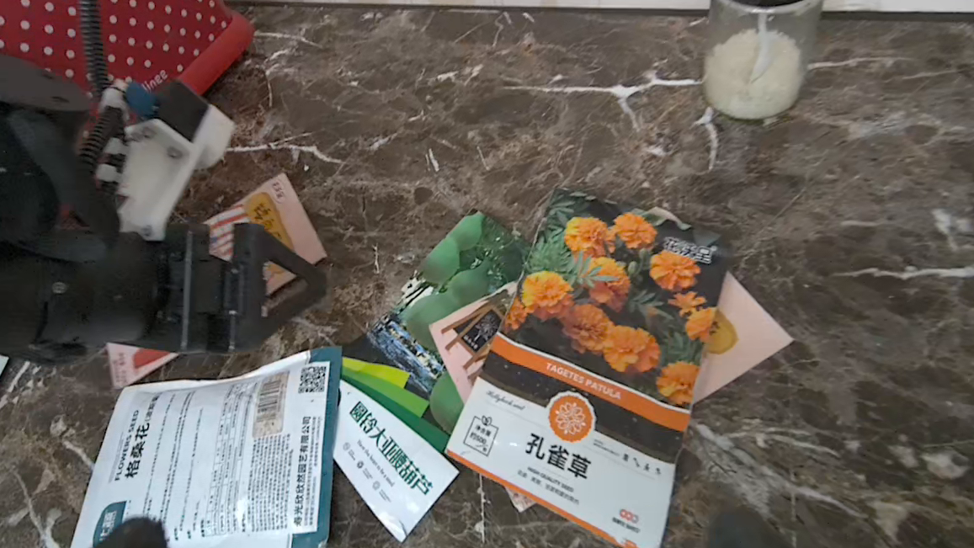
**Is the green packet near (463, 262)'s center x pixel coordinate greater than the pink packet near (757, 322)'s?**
no

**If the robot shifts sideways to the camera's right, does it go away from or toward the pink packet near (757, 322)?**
toward

